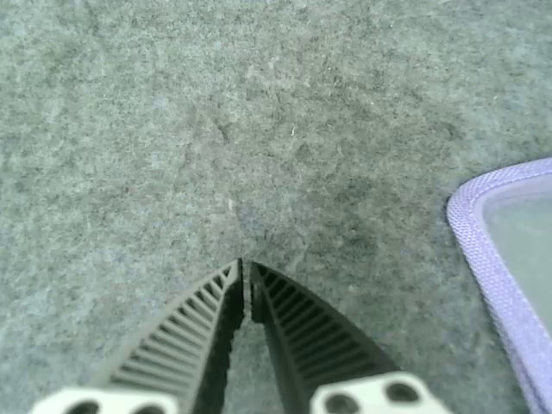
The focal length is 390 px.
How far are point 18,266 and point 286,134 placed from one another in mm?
113

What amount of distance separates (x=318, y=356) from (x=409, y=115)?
12.2 cm

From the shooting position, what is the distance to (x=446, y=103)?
174 millimetres

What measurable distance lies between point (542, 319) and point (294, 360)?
0.397ft

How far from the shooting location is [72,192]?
0.150 metres

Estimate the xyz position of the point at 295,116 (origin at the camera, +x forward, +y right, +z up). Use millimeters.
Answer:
(166, 9, 39)

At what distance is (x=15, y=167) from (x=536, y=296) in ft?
0.689

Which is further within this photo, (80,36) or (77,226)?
(80,36)

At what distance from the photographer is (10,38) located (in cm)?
16.5

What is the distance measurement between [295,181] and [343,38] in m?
0.073

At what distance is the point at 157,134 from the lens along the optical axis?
6.26 inches

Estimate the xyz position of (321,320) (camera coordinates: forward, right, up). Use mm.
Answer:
(100, 12, -29)

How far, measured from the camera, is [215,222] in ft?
0.497

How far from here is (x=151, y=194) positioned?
0.152m

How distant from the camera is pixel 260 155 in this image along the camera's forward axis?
0.160m

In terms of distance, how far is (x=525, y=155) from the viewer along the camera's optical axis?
0.170m

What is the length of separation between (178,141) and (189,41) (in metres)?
0.047

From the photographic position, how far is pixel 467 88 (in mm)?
177

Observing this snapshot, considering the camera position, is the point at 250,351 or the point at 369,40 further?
the point at 369,40

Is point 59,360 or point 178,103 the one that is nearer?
point 59,360

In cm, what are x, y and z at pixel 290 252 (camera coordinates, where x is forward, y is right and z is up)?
(15.1, 0.6, -1.8)
